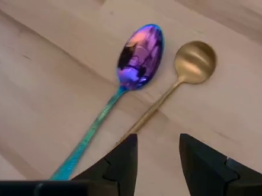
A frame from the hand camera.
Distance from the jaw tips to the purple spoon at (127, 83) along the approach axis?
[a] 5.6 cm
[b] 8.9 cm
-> [b]
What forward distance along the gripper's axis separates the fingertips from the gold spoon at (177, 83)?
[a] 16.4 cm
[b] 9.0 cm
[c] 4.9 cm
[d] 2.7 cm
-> [b]
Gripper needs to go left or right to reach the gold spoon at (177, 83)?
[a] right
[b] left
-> [a]
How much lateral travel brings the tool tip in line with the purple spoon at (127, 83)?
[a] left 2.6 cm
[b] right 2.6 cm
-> [a]
